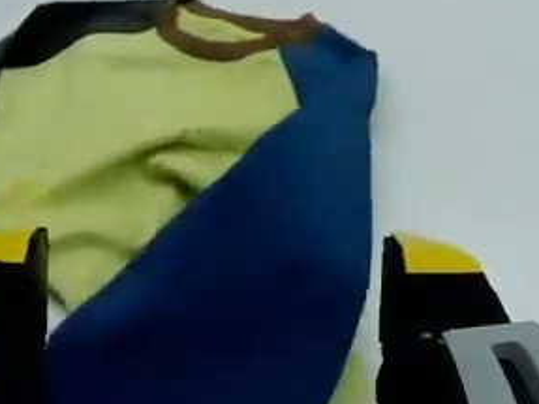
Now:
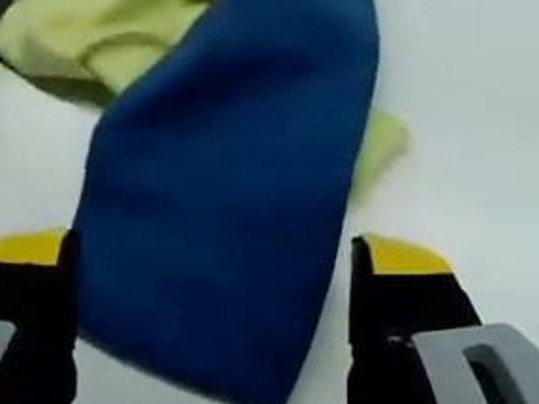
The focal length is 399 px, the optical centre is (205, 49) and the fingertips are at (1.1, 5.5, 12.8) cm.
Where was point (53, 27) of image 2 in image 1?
[4, 199]
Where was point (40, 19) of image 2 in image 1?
out of view
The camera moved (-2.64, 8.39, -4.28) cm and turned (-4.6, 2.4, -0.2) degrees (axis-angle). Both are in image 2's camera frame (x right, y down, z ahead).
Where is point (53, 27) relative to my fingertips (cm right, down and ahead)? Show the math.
Same point in image 1: (4, 199)
Lens distortion: too large to triangulate
Depth ≈ 23.6 cm
Right of the camera ≈ -9.5 cm
Down from the camera ≈ -1.4 cm
From the fingertips = (right, down, depth) - fingertips = (-9.5, -1.4, 23.6) - (1.1, 5.5, 12.8) = (-10.6, -6.9, 10.8) cm
Is that point where the fingertips would close? no
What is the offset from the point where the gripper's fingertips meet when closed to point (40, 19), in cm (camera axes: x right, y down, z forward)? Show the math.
Same point in image 1: out of view, so can't triangulate
Depth ≈ 24.8 cm
Right of the camera ≈ -10.9 cm
Down from the camera ≈ -2.0 cm
From the fingertips = (right, down, depth) - fingertips = (-10.9, -2.0, 24.8) - (1.1, 5.5, 12.8) = (-12.0, -7.5, 12.0) cm
Is that point where the fingertips would close? no
